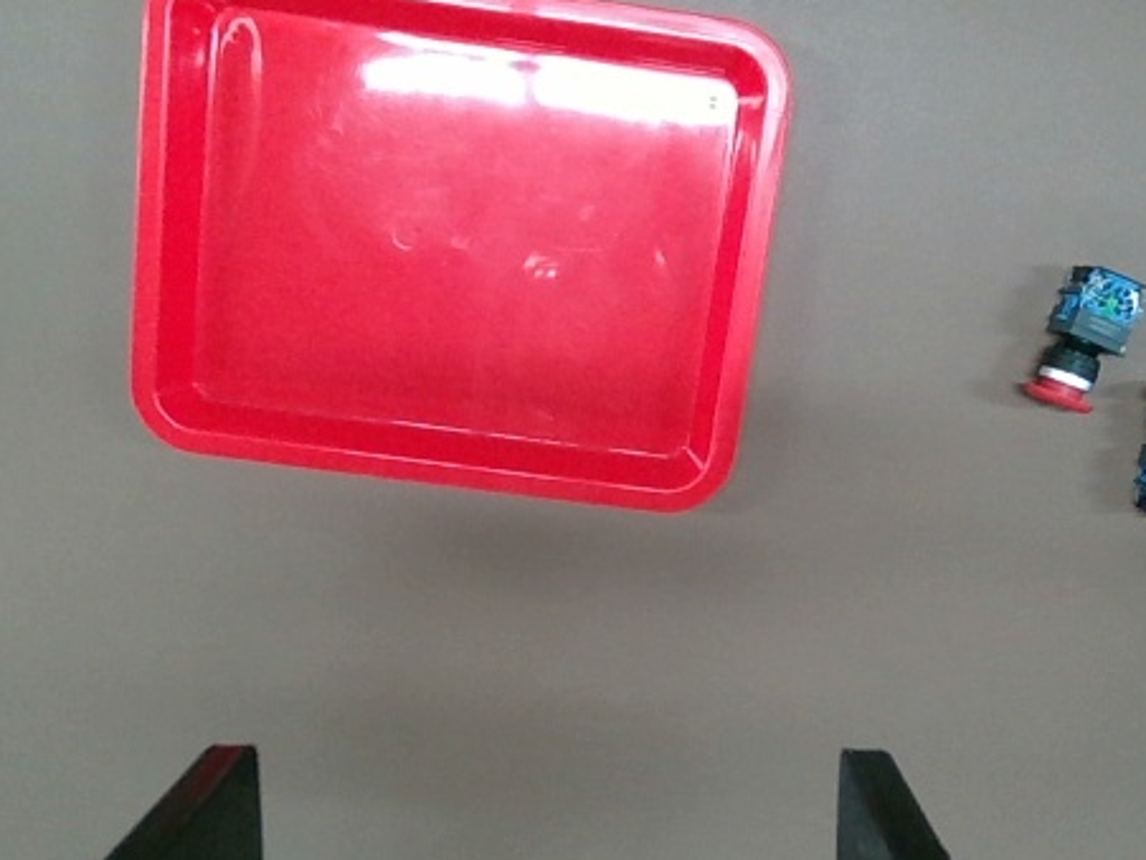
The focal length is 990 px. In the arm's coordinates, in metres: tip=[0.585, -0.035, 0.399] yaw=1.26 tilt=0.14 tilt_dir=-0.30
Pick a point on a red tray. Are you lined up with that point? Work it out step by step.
Red tray: pixel (457, 216)
Spot straight below the gripper: (593, 350)
Error right in the image ≈ -0.073 m
Error up in the image ≈ 0.076 m
Image right, in the arm's axes = (cos(yaw), sin(yaw)) = (cos(1.26), sin(1.26)) = (0.306, 0.952)
Image up, in the arm's axes = (-sin(yaw), cos(yaw)) = (-0.952, 0.306)
Move = error right · image right + error up · image up = -0.073 · (0.306, 0.952) + 0.076 · (-0.952, 0.306) = (-0.095, -0.046) m
New position = tip + move = (0.585, -0.035) + (-0.095, -0.046) = (0.490, -0.081) m
Distance to move = √((-0.095)² + (-0.046)²) = 0.106 m
Lined up (within 0.02 m)? 0.106 ≥ 0.02, so no
